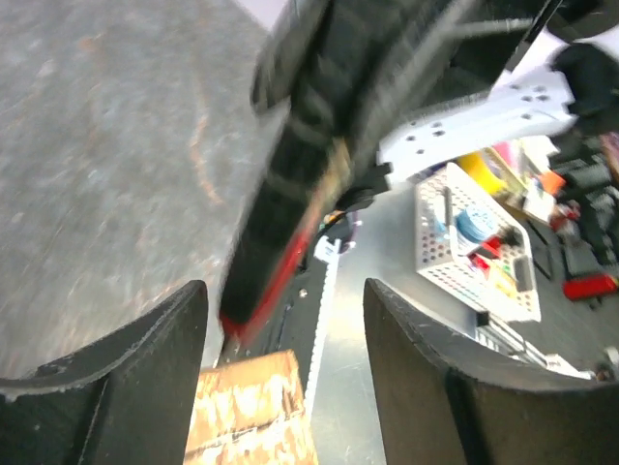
The spot at pixel [489, 264] is less than 1000 millimeters from camera, true?
yes
The spot at pixel [209, 84] is less than 1000 millimeters from camera, true?
yes
The spot at pixel [176, 23] is less than 920 millimeters from camera, true?
yes
The spot at pixel [18, 347] is less than 500 millimeters from camera, true?
yes
